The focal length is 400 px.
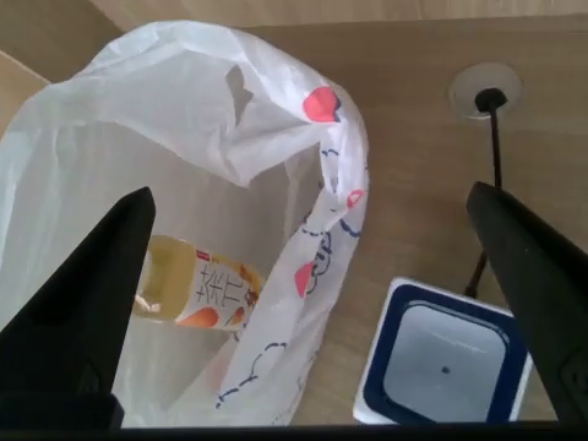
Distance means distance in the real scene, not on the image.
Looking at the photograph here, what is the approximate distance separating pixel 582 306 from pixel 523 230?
24 millimetres

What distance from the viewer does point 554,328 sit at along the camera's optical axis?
0.08m

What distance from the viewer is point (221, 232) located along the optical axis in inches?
15.04

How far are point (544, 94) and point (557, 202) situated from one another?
97 millimetres

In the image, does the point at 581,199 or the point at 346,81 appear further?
the point at 346,81

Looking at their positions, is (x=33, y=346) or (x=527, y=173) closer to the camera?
(x=33, y=346)

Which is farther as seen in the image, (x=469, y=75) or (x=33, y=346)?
(x=469, y=75)

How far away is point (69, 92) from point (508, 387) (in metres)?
0.33

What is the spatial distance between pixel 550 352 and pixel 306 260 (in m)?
0.19

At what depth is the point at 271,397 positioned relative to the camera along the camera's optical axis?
306 millimetres

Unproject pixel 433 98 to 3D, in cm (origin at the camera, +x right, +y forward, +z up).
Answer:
(12.8, 37.4, 11.3)

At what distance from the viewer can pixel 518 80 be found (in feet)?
1.13

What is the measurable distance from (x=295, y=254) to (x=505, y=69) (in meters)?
0.26

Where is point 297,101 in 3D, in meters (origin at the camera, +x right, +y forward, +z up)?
(0.002, 0.269, 0.081)

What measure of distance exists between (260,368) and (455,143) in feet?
0.81

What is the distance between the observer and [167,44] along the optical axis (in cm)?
25.7

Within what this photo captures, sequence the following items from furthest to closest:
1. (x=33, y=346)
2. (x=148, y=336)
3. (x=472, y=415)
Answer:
1. (x=148, y=336)
2. (x=472, y=415)
3. (x=33, y=346)

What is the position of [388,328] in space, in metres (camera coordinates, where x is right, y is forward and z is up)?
(0.066, 0.281, -0.075)

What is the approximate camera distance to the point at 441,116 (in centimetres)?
36.4

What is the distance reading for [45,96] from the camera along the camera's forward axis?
0.25 metres

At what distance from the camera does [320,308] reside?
324mm

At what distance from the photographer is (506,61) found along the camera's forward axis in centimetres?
35.6

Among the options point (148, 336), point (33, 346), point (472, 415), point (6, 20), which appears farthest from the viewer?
point (6, 20)
